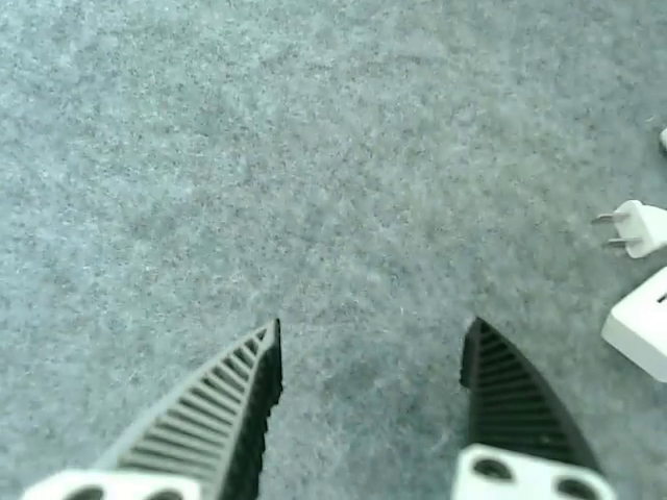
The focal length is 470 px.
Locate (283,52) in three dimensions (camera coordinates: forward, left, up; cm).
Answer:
(17.2, 1.4, 7.0)

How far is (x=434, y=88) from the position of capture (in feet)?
0.574

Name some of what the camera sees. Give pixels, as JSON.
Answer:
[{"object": "plug", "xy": [636, 227]}]

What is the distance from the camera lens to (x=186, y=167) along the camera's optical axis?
166mm

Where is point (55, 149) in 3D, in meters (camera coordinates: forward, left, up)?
(0.162, 0.091, 0.033)

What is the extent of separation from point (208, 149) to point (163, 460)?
113 millimetres

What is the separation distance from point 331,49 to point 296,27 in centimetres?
1.5

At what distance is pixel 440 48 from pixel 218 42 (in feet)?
0.266

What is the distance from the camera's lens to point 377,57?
0.174m

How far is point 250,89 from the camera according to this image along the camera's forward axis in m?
0.170

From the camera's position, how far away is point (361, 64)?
6.83 inches

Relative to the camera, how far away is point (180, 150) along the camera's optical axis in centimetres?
16.6

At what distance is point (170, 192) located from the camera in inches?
6.48

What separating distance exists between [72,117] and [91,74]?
16 millimetres

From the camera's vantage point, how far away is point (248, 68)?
170 mm
